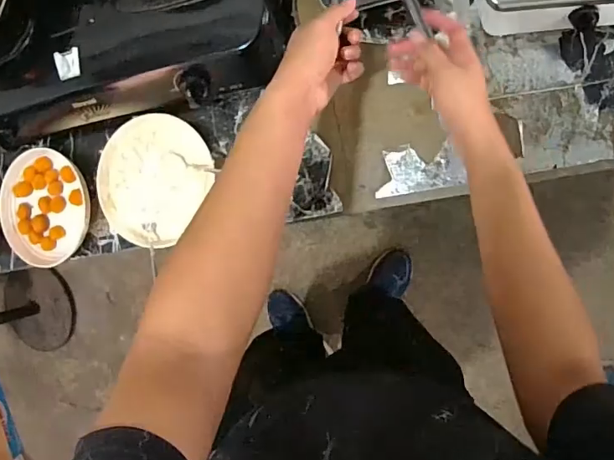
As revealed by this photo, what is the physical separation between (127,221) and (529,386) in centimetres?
59.7

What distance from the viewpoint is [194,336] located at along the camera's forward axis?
1.191ft

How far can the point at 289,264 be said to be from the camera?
1561 millimetres

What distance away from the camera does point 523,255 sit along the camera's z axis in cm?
43.9

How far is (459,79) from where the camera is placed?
0.475m

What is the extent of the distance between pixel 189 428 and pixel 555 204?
4.586 ft

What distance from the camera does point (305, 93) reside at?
1.524 feet

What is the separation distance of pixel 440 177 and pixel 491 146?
0.218 meters

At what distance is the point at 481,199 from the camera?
47.6cm

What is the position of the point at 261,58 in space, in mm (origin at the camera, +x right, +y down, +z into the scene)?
(-62, -227, 656)

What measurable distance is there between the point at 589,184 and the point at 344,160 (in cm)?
109.1

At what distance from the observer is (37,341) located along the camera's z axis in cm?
172.0

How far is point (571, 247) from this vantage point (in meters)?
1.428

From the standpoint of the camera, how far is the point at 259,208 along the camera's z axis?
1.373 feet

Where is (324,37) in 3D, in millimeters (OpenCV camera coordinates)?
(16, -191, 486)

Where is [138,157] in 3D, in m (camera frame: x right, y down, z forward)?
(-0.254, -0.107, 0.740)
